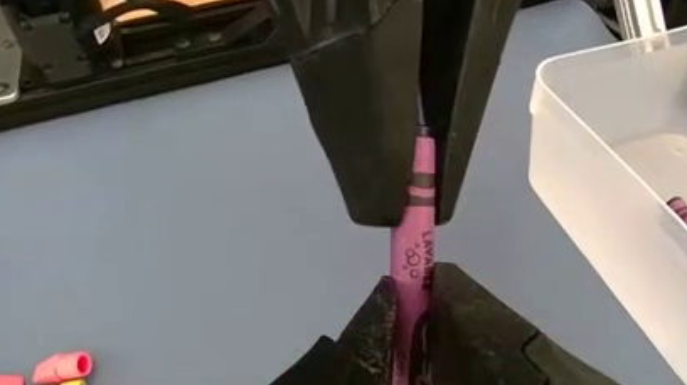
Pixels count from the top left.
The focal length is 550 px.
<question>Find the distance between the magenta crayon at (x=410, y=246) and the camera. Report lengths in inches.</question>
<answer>That's 4.0 in.</answer>
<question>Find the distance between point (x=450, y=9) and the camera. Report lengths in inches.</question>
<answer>That's 4.2 in.</answer>
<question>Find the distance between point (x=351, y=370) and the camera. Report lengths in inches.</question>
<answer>That's 2.5 in.</answer>
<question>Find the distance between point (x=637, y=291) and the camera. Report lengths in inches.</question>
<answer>That's 9.0 in.</answer>
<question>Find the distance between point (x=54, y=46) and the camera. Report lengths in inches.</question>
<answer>That's 12.7 in.</answer>
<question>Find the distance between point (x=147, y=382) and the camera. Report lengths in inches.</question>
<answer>That's 8.9 in.</answer>
